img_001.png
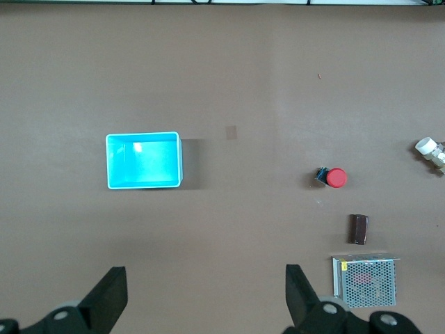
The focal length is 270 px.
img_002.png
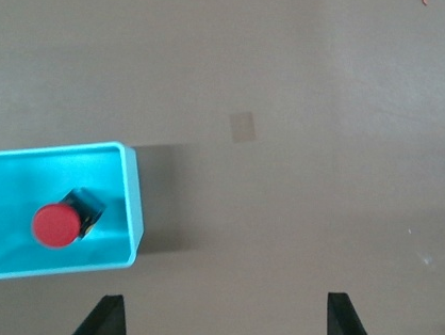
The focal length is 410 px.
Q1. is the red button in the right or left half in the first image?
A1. right

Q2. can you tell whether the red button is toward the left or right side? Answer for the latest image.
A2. left

